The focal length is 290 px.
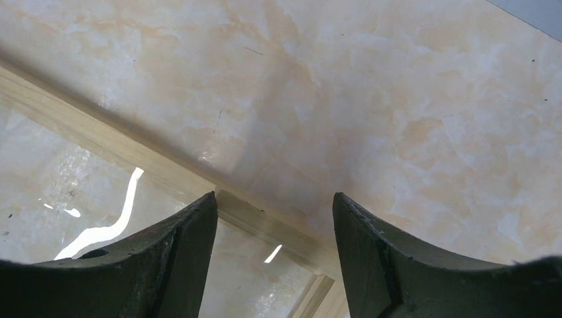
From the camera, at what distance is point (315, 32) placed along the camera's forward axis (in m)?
0.157

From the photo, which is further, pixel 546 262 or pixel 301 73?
pixel 301 73

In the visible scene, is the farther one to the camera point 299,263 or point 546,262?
point 299,263

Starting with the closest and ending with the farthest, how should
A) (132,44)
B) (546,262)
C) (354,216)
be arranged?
(546,262)
(354,216)
(132,44)

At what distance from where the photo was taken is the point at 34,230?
0.167 m

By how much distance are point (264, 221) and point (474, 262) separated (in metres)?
0.115

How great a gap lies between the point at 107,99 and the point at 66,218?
7.5 centimetres

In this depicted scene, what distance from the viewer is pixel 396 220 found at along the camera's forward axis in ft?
0.555

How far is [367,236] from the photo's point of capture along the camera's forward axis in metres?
0.093

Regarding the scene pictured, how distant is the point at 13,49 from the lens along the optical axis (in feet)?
0.511

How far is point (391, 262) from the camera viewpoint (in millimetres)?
75

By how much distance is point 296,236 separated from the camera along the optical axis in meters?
0.169

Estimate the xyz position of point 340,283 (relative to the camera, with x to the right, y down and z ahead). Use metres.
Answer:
(0.036, 0.074, 0.172)

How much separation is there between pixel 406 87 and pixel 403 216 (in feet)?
0.246

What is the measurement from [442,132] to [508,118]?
40 mm

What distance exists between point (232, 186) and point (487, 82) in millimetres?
157

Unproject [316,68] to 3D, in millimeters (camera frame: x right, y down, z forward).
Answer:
(20, -51, 159)

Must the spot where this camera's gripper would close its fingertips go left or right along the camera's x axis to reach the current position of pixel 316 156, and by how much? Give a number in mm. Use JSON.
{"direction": "right", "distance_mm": 24}

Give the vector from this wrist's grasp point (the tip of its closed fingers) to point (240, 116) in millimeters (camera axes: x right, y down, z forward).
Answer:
(-19, -46, 12)

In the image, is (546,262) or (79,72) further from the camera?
(79,72)

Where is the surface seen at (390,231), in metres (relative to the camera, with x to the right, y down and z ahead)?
(0.037, 0.024, 0.096)

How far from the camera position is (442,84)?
16.1 centimetres

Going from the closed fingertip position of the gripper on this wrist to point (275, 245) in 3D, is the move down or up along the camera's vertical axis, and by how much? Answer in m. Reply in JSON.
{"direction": "down", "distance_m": 0.030}

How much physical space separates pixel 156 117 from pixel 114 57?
4.0cm

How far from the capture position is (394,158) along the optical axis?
0.165 m

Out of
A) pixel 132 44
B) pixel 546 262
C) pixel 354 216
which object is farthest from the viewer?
pixel 132 44

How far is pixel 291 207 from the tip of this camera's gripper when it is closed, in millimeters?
22
